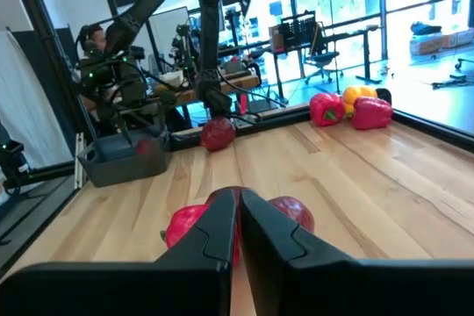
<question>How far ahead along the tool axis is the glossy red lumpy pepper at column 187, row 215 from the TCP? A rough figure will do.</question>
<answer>20 cm</answer>
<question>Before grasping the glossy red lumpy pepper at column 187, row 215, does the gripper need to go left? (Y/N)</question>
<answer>Y</answer>
